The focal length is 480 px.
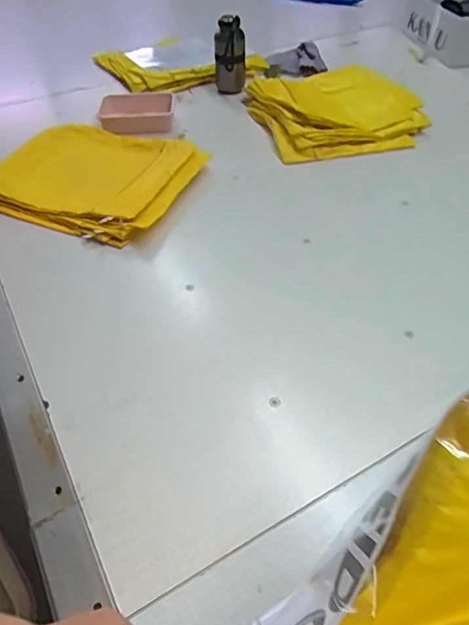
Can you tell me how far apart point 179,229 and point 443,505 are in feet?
2.09

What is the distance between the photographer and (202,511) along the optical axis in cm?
50.7

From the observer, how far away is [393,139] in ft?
3.49

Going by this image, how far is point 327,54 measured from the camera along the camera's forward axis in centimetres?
166.1

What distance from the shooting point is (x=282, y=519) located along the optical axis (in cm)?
49.7

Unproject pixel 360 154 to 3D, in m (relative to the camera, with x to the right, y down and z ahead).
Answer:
(0.271, -0.339, 1.028)

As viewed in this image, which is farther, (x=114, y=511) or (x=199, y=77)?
(x=199, y=77)

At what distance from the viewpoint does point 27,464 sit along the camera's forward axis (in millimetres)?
545

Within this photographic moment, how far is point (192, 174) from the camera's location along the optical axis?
3.031 feet

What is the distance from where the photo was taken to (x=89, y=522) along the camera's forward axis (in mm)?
503

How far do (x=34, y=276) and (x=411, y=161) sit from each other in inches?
30.63

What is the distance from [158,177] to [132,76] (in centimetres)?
56.5

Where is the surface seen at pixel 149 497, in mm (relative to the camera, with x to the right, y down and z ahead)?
(-92, 201, 521)

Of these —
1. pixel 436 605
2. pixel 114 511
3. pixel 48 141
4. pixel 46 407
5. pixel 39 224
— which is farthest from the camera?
pixel 48 141

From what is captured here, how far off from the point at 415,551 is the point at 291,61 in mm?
1389

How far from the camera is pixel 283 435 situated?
568 mm

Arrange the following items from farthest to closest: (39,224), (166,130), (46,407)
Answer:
(166,130) > (39,224) > (46,407)

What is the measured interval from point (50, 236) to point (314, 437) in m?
0.58

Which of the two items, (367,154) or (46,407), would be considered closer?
(46,407)

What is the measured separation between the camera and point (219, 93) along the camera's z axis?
49.28 inches

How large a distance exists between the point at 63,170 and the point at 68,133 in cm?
8.2

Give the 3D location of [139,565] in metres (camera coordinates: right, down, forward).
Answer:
(-0.092, 0.247, 0.467)

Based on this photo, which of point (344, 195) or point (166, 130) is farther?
point (166, 130)
